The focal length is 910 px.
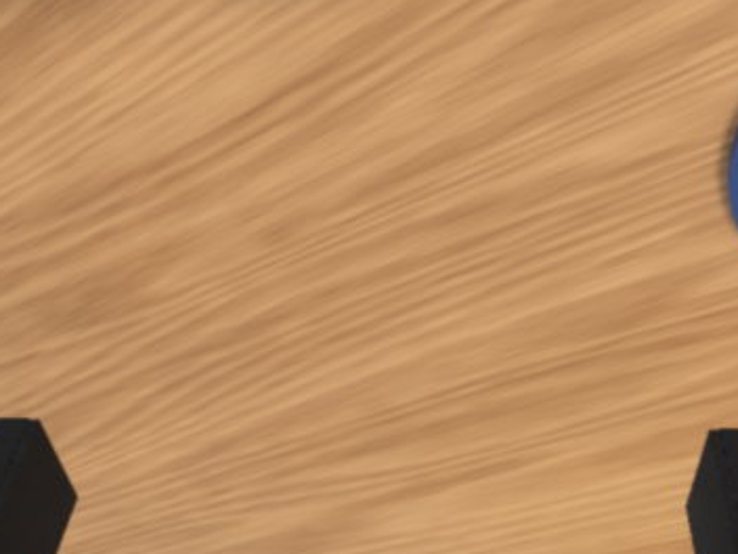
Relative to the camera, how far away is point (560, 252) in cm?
25.0

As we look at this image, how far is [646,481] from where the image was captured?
0.32m

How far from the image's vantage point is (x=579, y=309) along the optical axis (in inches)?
10.42

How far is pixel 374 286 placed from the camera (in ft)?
0.90

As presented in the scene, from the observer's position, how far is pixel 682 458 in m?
0.31

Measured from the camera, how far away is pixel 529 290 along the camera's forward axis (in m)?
0.26

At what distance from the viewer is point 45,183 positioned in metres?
0.27

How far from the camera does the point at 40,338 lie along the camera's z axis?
1.066 feet
